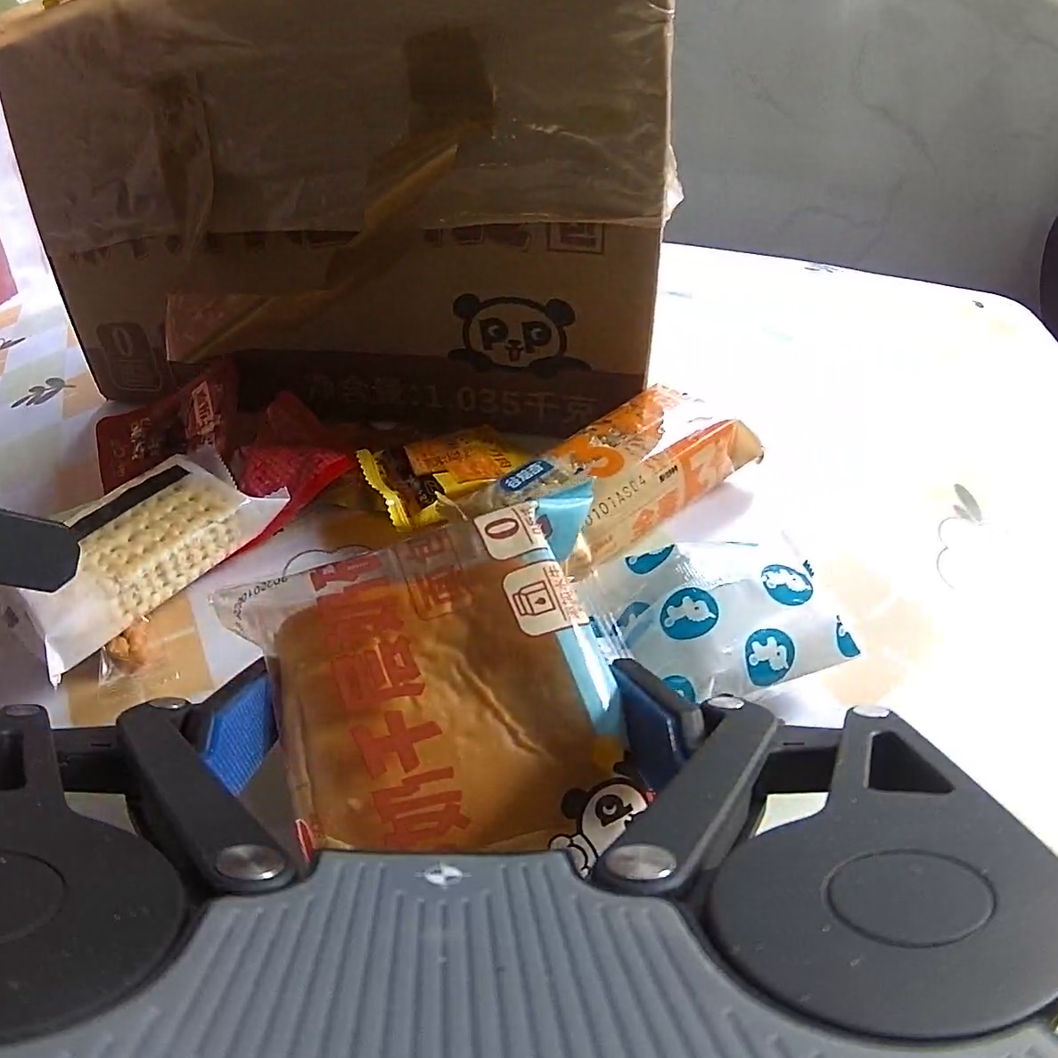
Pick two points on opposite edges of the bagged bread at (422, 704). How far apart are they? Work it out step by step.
Physical span ≈ 6.4 cm
Endpoints: (282, 742), (607, 656)
Span in pixels = √((607 - 282)² + (742 - 656)²) = 336 px
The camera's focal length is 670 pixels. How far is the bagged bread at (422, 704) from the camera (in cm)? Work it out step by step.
Distance from the camera = focal length × physical span / span in pixels = 670 × 6.4 / 336 = 12.8 cm
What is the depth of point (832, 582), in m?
0.207
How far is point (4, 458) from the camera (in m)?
0.321
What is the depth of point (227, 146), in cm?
21.9
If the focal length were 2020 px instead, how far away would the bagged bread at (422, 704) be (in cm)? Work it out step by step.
Distance from the camera = focal length × physical span / span in pixels = 2020 × 6.4 / 336 = 38.5 cm
